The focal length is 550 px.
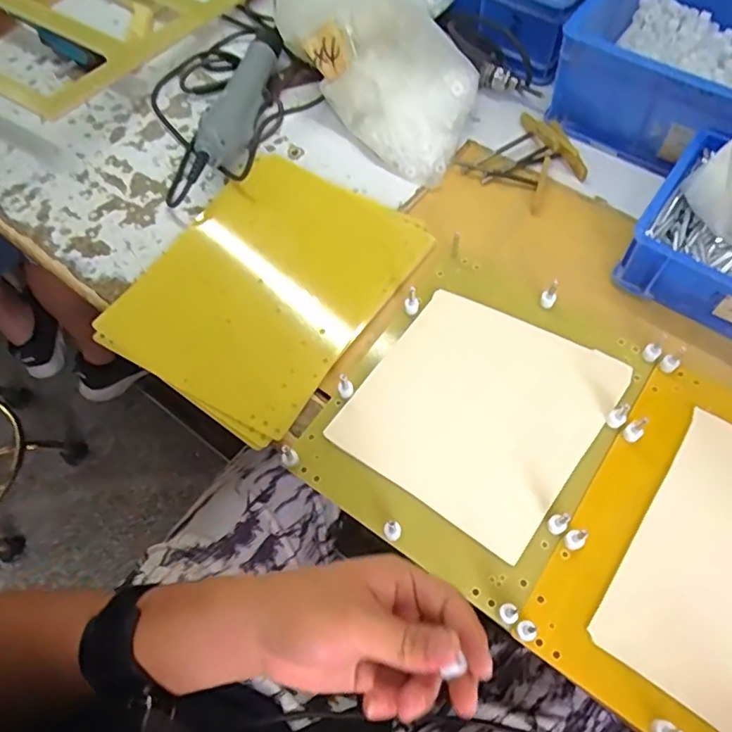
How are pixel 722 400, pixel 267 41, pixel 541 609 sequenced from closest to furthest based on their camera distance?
pixel 541 609 < pixel 722 400 < pixel 267 41

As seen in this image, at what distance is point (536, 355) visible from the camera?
0.454 m

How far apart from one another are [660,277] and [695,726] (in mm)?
307

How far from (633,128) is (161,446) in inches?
42.26

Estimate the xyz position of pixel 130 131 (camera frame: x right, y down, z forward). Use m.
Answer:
(-0.253, -0.252, 0.597)

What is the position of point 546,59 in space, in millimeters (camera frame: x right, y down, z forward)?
(186, -316, 571)

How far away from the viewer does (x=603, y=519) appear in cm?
38.7

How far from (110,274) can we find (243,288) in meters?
0.131

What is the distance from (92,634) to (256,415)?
0.580 feet

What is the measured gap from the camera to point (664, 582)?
1.199ft

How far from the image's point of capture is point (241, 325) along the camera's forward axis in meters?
0.466

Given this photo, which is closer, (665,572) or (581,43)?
(665,572)

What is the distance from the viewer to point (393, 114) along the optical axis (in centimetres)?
51.9

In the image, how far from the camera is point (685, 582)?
0.364m

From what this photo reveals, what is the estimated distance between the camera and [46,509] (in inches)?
45.75

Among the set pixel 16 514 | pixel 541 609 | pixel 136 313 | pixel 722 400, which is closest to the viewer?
pixel 541 609

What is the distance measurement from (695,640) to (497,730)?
0.193m

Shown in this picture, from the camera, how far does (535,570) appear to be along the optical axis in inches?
14.85

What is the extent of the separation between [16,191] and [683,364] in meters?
0.633

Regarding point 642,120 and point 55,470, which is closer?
point 642,120

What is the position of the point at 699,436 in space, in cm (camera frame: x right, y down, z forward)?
(24.7, 5.2, 41.0)

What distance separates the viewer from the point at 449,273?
0.493m

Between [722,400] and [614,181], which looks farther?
[614,181]
